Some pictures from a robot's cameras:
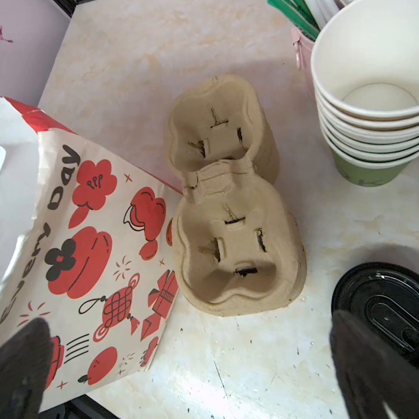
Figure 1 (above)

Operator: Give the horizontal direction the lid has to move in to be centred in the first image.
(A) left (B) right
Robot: A
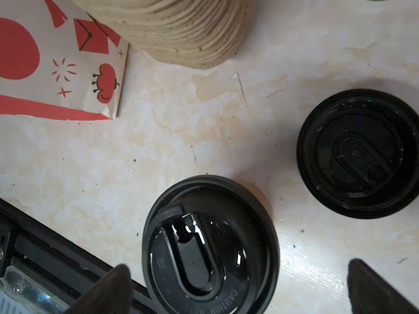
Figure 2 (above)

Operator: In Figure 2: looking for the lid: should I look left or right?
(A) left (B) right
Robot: B
